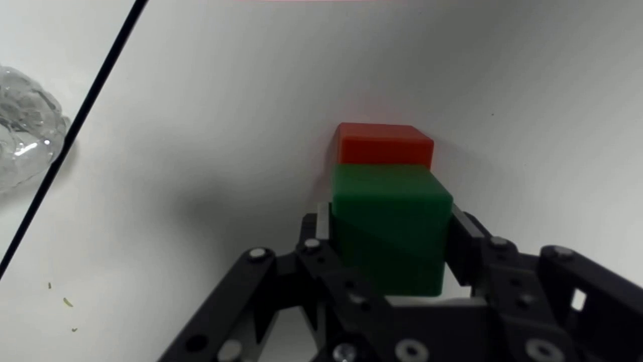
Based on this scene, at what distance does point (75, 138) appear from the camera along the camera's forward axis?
0.239m

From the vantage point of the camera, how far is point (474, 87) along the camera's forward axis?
0.221m

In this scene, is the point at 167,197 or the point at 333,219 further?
the point at 167,197

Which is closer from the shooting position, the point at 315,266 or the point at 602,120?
the point at 315,266

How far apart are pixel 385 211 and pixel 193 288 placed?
198mm

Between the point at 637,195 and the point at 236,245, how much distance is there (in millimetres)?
290

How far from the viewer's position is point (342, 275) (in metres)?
0.100

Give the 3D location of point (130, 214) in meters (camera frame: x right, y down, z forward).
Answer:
(-0.139, 0.026, 0.257)

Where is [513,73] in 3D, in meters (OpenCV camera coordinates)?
(0.125, -0.068, 0.218)

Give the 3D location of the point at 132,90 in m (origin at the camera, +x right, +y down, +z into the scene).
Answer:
(-0.121, -0.060, 0.227)

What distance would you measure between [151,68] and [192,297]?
177mm

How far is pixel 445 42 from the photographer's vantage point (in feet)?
0.699

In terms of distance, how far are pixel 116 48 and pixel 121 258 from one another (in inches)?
6.11

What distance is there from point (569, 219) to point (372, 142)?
172 mm

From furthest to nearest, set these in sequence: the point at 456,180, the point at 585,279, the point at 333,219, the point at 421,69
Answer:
the point at 456,180, the point at 421,69, the point at 333,219, the point at 585,279

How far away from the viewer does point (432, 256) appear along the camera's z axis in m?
0.152

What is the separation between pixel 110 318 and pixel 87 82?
192mm

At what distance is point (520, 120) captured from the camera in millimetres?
227

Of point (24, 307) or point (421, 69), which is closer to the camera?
point (421, 69)

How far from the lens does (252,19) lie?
0.211 meters

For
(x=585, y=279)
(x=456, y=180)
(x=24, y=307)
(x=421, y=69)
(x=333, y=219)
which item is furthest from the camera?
(x=24, y=307)

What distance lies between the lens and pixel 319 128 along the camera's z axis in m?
0.232

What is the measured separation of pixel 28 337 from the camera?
29.8 cm
